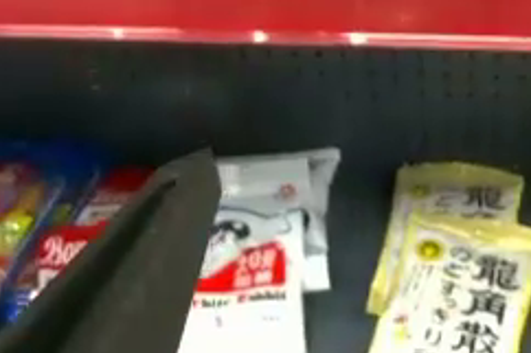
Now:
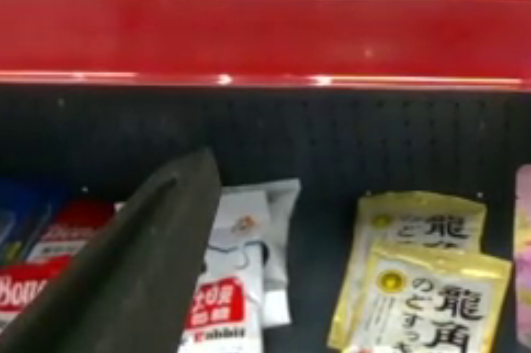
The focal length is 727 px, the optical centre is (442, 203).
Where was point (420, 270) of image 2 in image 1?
[457, 240]
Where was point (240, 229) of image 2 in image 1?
[282, 196]
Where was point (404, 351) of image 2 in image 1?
[442, 318]
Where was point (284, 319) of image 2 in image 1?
[323, 284]
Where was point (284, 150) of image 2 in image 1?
[324, 119]
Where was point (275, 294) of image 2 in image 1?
[315, 260]
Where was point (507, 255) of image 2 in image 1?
out of view
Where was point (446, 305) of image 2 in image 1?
[483, 275]
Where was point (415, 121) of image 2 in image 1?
[455, 92]
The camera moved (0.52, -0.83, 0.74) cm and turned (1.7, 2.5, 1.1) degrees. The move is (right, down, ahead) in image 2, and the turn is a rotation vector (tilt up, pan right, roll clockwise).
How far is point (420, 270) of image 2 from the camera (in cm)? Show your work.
Match in image 1: (457, 240)
Lens distortion: small
Corrected for the turn = (457, 240) rotated by (-1.7, -2.5, -1.1) degrees = (426, 262)
Parallax in y = 262 - 270 = -8 px, too small to triangulate
Estimated depth ~ 68.7 cm
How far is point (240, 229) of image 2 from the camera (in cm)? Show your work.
Match in image 1: (282, 196)
Lens distortion: small
Corrected for the turn = (282, 196) rotated by (-1.7, -2.5, -1.1) degrees = (248, 221)
Parallax in x = 248 - 240 = 8 px, too small to triangulate
Estimated depth ~ 69.0 cm
